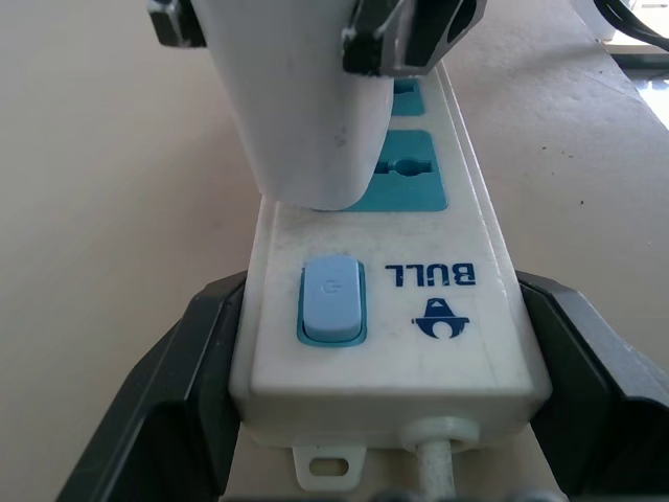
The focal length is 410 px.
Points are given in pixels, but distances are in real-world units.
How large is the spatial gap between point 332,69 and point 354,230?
3.9 centimetres

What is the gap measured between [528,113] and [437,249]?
0.116 meters

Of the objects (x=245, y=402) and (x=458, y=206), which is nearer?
(x=245, y=402)

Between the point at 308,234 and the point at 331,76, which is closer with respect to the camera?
the point at 331,76

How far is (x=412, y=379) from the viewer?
7.1cm

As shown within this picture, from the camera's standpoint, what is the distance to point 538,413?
0.076 metres

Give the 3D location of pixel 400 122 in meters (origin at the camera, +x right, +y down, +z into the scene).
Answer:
(0.019, -0.037, 0.116)

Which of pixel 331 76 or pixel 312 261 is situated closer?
pixel 331 76

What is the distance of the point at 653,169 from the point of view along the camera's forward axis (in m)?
0.149

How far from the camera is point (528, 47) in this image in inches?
8.20

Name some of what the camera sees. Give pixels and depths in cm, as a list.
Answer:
- power strip (439, 346): 7.5 cm
- blue switch (332, 301): 7.8 cm

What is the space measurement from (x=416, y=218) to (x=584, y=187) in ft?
0.282

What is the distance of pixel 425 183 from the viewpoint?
101 millimetres

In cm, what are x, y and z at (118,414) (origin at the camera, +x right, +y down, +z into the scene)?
(-3.1, 2.3, 5.9)

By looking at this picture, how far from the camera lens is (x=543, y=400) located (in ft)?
0.231

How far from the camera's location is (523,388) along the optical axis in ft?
0.229

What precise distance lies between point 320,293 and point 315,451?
3.5 centimetres

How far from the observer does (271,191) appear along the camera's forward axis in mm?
84
